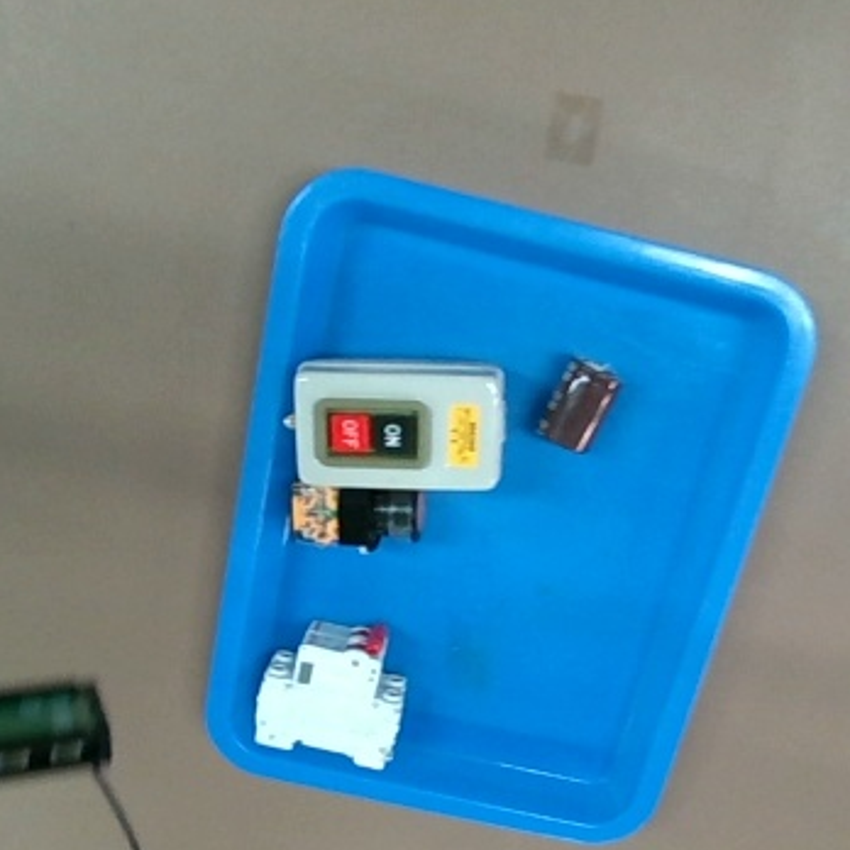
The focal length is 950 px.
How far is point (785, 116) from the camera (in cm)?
44.7
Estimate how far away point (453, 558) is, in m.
0.53
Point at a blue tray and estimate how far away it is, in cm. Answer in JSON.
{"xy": [555, 604], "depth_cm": 53.7}
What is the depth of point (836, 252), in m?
0.47
